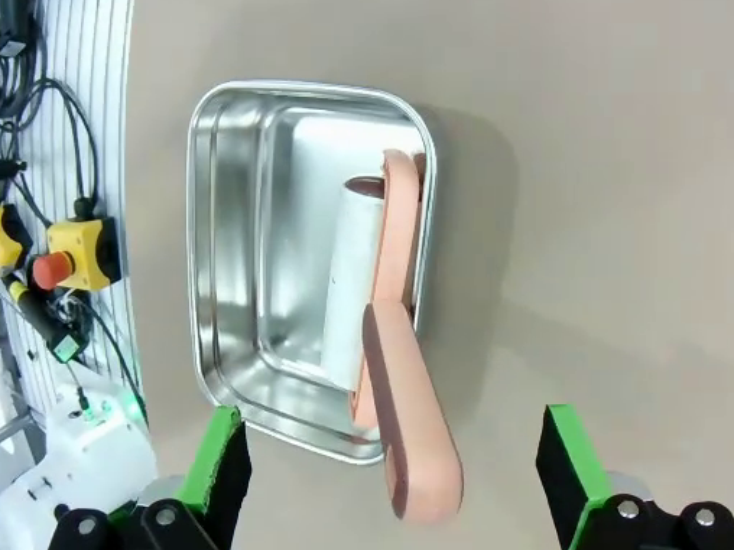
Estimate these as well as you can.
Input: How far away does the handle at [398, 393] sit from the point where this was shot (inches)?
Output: Approximately 6.2 inches.
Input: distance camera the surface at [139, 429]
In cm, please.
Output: Approximately 66.7 centimetres.
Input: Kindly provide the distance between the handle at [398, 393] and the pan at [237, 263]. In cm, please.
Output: Approximately 17.4 centimetres.
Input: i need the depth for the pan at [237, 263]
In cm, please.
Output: Approximately 30.3 centimetres.
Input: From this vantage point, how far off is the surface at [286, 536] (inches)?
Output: Approximately 15.6 inches.
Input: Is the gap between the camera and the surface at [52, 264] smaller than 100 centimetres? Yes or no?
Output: Yes.
